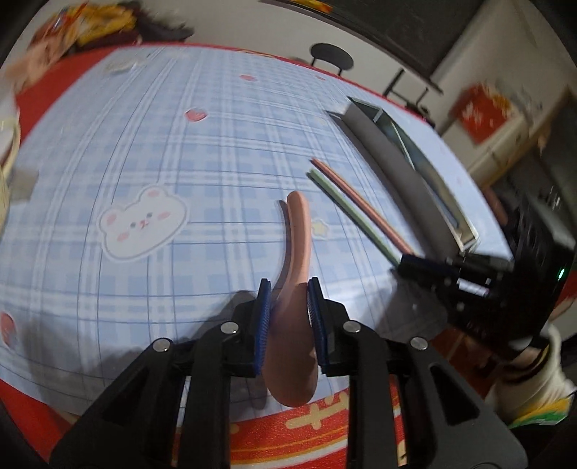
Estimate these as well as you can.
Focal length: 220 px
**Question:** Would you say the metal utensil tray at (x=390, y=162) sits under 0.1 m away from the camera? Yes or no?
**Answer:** No.

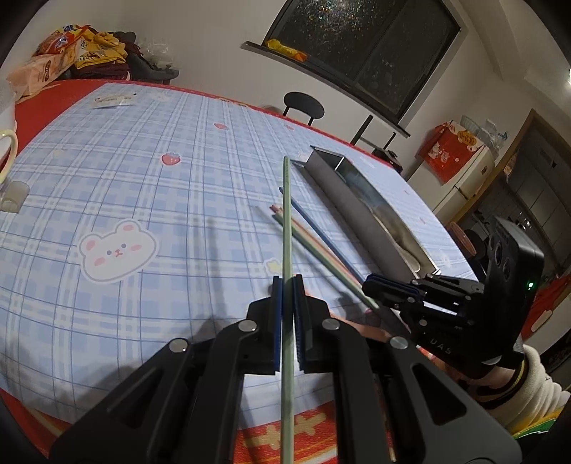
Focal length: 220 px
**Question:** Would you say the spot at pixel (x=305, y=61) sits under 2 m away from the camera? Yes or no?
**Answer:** Yes.

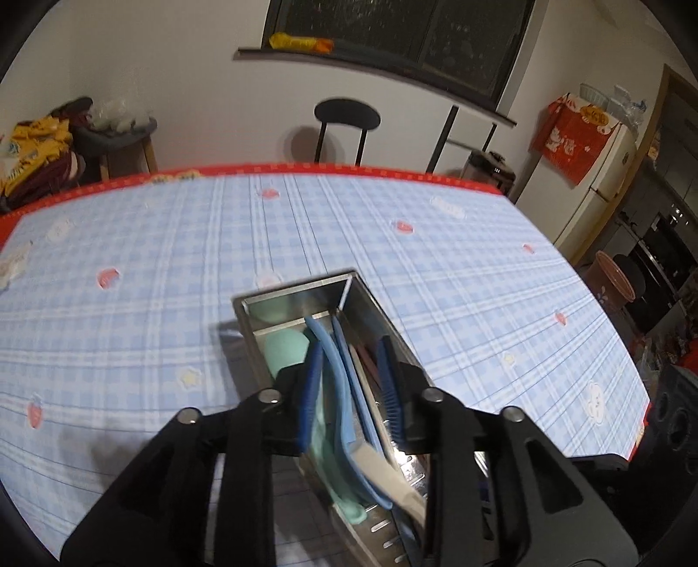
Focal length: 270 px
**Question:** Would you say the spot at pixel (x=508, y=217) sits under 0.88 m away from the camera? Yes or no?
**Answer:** Yes.

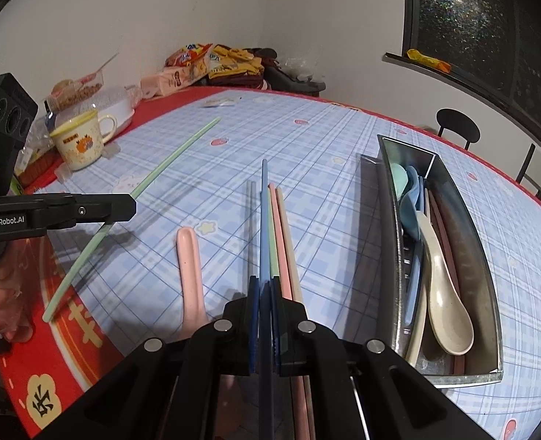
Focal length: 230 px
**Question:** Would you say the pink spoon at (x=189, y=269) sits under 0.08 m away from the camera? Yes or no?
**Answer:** No.

